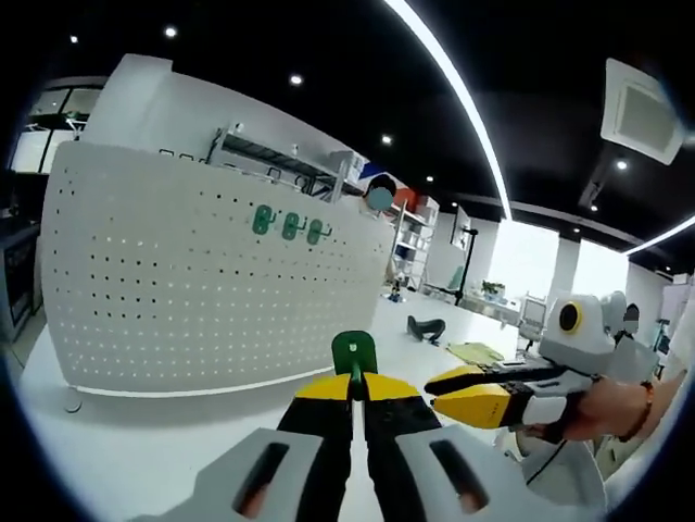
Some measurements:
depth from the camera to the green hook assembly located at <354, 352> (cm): 13
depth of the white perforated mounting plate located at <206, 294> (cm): 29
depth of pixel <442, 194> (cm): 500
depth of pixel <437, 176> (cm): 442
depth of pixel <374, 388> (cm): 9
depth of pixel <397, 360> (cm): 66
